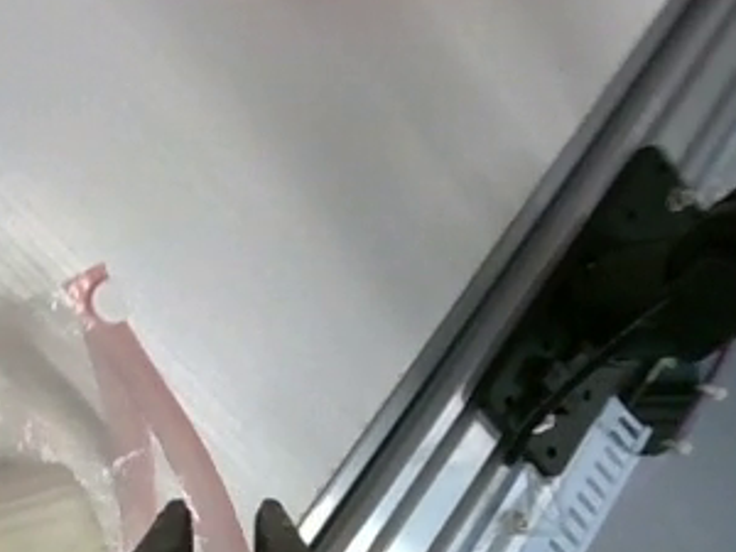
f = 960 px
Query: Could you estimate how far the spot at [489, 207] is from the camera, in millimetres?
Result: ~524 mm
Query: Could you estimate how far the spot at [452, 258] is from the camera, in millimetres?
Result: ~505 mm
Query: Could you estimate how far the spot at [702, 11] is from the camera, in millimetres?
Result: ~650 mm
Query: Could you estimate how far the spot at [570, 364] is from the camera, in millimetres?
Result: ~526 mm
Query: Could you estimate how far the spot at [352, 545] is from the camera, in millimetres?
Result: ~446 mm
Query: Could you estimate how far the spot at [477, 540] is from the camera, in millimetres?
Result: ~491 mm
